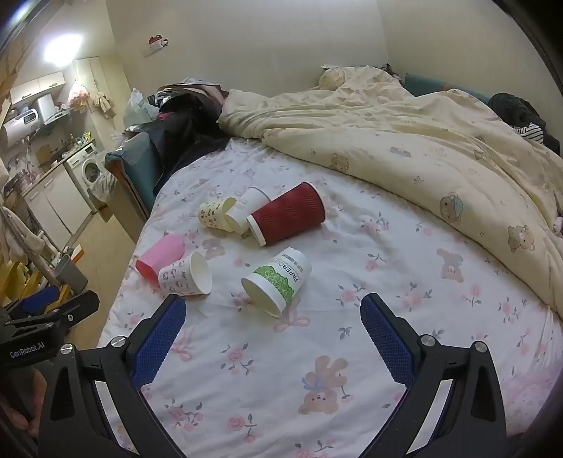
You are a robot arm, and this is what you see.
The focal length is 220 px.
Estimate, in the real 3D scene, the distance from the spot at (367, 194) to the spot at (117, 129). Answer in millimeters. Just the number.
3379

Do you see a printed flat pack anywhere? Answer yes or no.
No

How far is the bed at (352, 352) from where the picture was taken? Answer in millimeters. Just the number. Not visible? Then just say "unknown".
224

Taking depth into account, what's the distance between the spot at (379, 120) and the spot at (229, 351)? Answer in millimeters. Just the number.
784

